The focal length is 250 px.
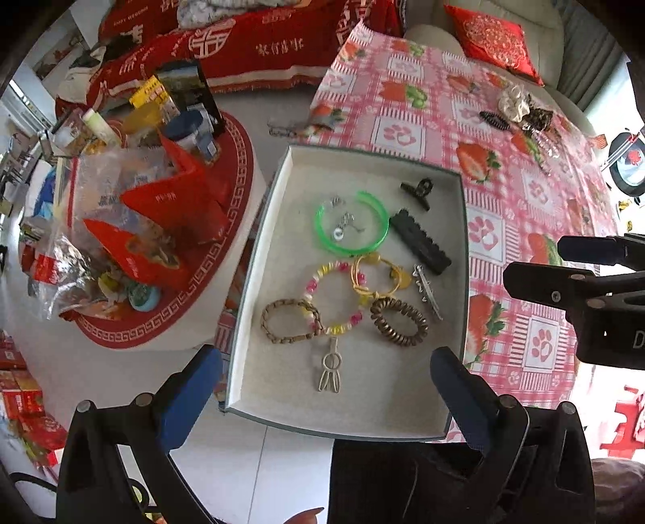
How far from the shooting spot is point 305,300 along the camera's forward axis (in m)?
0.235

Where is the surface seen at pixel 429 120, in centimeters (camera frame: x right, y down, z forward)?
(16.5, -24.5, 31.1)

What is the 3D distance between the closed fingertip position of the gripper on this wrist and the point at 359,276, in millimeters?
122

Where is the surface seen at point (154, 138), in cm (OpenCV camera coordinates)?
(-41.7, -33.6, 43.1)

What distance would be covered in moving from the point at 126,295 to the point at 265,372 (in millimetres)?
427

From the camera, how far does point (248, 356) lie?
232 millimetres

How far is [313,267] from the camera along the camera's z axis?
25.3 cm

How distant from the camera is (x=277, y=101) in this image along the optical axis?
99.6 cm

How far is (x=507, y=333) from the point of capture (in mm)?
235

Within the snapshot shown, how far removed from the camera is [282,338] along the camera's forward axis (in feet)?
0.760

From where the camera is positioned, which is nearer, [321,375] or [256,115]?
[321,375]

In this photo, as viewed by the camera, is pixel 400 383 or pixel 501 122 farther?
pixel 501 122

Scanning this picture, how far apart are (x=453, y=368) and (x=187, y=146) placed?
587mm

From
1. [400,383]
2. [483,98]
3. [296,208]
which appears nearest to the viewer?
[400,383]

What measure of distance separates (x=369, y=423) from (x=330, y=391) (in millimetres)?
52

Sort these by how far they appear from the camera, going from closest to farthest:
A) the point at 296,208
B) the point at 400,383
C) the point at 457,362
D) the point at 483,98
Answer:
1. the point at 457,362
2. the point at 400,383
3. the point at 296,208
4. the point at 483,98

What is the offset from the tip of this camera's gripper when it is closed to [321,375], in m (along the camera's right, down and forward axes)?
(-0.004, 0.062, 0.095)

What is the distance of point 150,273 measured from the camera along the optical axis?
337mm

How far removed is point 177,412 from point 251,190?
517 mm

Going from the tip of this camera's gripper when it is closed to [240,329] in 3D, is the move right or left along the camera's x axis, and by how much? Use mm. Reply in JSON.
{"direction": "left", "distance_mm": 77}

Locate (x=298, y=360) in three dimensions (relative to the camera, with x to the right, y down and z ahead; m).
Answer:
(-0.026, 0.082, 0.230)

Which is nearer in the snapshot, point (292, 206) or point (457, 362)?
point (457, 362)

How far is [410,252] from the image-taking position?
0.253 metres

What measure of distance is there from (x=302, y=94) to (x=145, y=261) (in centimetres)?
112.0

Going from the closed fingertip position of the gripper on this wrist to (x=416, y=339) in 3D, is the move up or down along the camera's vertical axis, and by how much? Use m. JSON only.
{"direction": "down", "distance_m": 0.027}

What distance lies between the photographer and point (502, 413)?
0.057m

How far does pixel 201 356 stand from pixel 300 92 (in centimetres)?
132.1
